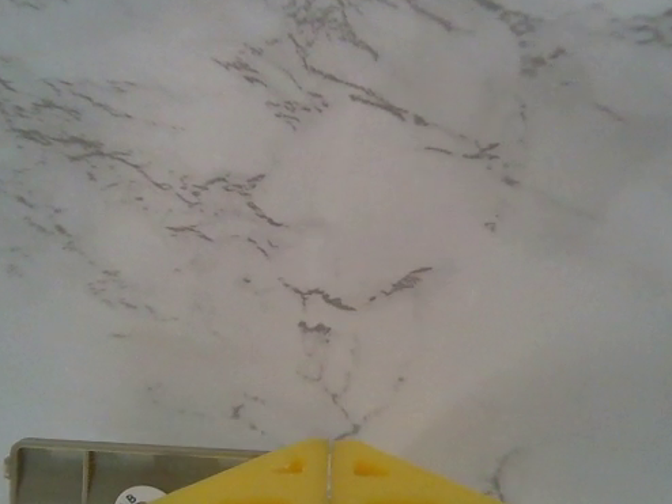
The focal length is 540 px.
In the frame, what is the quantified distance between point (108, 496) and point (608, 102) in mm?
131

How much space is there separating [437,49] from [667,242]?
0.060 metres

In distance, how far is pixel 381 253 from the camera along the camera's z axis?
0.365 ft

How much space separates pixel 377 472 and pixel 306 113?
72mm

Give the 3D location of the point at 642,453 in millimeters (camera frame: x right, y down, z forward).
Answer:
(62, 40, 107)

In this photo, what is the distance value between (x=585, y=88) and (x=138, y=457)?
11.9cm

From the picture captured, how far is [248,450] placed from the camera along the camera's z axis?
0.373ft

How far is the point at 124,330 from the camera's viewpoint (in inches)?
4.56

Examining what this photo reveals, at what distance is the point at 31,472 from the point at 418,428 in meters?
0.083

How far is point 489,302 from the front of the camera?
0.359 ft

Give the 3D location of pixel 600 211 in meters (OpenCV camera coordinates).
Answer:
(0.053, -0.008, 0.108)

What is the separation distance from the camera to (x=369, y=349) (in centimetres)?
11.1

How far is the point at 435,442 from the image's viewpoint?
0.362 feet

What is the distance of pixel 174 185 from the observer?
0.115 m

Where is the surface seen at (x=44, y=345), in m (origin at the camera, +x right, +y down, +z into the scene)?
(-0.065, 0.021, 0.117)

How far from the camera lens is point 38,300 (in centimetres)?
11.8

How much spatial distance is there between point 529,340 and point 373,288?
33 mm

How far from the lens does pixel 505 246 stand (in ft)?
0.359
